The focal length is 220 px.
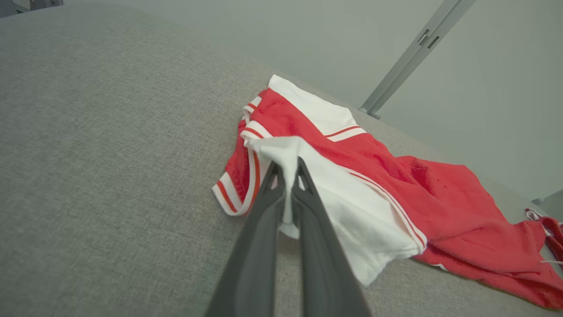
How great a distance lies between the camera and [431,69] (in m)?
0.588

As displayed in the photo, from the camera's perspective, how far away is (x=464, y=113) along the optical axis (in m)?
0.660

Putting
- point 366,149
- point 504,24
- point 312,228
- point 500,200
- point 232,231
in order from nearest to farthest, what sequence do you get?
1. point 312,228
2. point 232,231
3. point 366,149
4. point 500,200
5. point 504,24

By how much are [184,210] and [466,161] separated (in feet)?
3.260

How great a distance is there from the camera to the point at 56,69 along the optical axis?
0.561 ft

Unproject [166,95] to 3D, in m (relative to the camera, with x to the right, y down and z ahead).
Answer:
(-0.104, -0.051, 0.195)

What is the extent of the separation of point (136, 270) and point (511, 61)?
0.868 meters

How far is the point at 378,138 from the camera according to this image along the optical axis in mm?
309

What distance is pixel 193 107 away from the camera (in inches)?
7.76

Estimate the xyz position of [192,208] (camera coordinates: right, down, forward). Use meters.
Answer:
(-0.057, 0.037, 0.139)

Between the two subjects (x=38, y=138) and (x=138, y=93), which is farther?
(x=138, y=93)

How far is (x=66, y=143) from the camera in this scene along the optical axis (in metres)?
0.134

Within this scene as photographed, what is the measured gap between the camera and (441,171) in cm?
29.7

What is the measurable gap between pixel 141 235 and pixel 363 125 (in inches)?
11.52

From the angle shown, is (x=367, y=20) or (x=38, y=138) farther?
(x=367, y=20)

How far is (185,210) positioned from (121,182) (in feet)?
0.141

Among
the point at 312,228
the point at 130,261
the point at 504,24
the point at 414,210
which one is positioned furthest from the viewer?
the point at 504,24

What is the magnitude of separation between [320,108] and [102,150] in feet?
0.732

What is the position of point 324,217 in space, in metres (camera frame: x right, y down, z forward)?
(0.014, 0.022, 0.070)

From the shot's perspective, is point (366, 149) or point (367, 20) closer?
point (366, 149)

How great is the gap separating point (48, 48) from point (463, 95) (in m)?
0.876

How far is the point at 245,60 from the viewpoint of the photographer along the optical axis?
0.312 meters

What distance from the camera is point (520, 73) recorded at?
21.99 inches
